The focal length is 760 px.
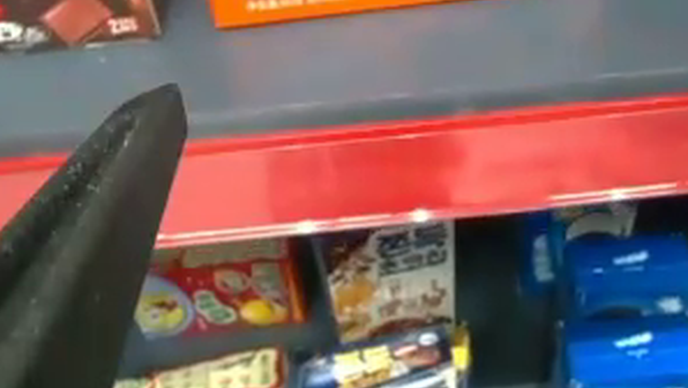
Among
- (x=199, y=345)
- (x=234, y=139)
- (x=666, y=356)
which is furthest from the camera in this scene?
(x=199, y=345)

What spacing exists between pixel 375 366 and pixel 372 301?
0.363 feet

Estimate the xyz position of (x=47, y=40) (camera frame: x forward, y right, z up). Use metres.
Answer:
(0.325, -0.121, 0.064)

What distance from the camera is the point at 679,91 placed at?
287 mm

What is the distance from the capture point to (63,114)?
30.2 cm

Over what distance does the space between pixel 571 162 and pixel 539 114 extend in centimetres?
2.4

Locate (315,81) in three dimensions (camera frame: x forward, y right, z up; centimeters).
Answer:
(29.8, -1.1, 4.4)

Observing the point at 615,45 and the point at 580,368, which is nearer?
the point at 615,45

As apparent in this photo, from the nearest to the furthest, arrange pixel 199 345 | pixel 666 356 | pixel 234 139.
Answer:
pixel 234 139 < pixel 666 356 < pixel 199 345

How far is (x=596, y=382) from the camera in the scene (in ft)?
1.664

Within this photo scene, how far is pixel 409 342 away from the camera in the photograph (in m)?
0.507

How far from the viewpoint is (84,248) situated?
3.61 inches

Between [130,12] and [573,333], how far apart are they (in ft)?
1.208

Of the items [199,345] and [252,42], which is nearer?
[252,42]

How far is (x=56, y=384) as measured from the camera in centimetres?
8.5

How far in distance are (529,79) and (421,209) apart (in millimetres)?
65

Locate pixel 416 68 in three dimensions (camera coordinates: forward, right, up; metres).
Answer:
(0.299, 0.029, 0.050)

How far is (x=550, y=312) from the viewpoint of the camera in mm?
670

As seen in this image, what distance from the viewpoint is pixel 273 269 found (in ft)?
2.049

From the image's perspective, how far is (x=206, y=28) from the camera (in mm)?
329

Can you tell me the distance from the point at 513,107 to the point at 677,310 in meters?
0.326

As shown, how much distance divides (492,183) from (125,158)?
206 mm

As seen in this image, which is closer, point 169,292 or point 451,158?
point 451,158
